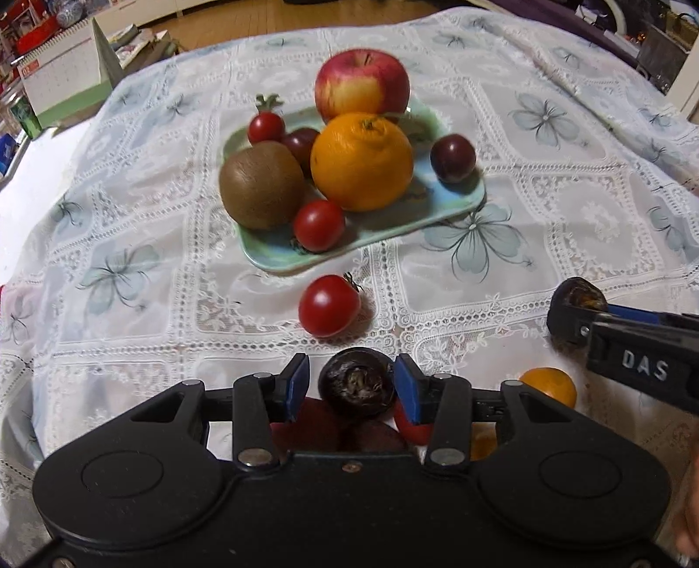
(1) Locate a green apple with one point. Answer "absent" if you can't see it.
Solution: absent
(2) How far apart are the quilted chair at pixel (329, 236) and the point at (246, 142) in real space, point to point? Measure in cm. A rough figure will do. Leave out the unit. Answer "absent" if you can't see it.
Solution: absent
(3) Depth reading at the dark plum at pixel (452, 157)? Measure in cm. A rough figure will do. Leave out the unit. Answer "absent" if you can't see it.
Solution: 22
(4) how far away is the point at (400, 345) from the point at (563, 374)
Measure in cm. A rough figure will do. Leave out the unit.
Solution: 10
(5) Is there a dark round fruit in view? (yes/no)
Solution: Yes.
